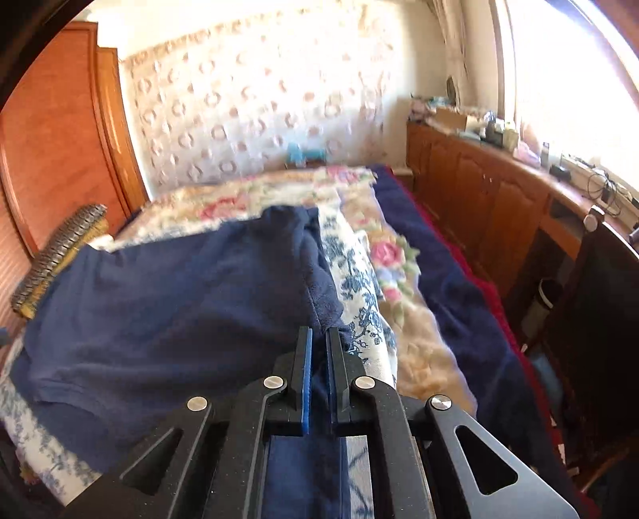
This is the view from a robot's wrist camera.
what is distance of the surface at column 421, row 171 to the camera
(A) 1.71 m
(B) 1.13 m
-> (A) 1.71 m
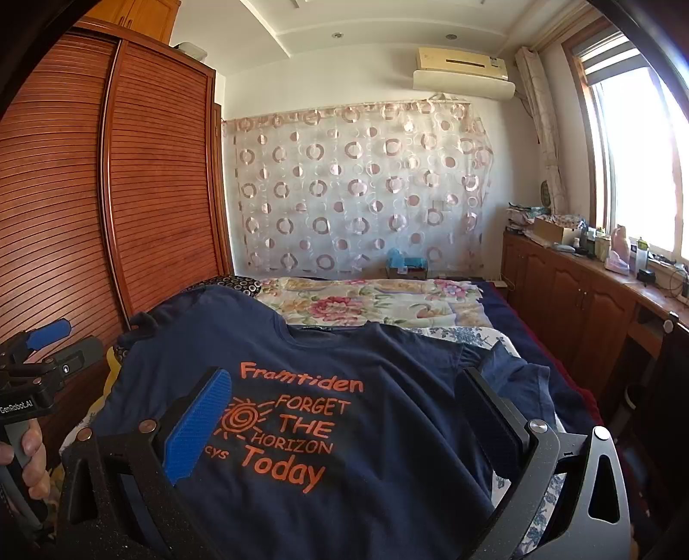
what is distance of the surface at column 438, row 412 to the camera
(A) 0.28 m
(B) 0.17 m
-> (A) 0.28 m
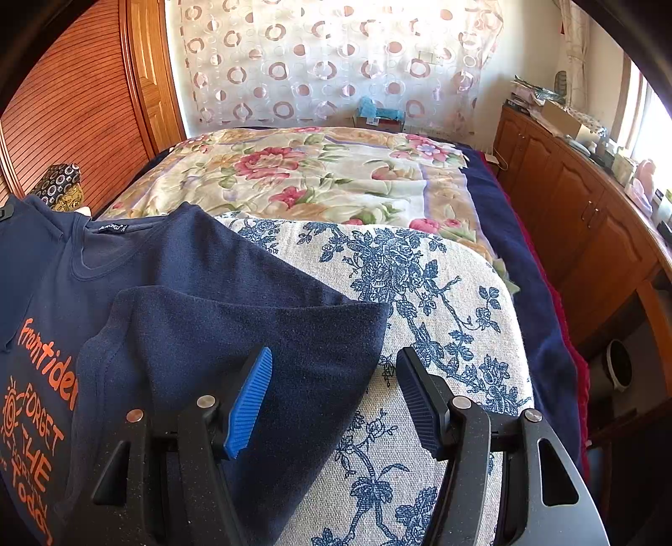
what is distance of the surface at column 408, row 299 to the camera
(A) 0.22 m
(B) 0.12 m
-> (B) 0.12 m
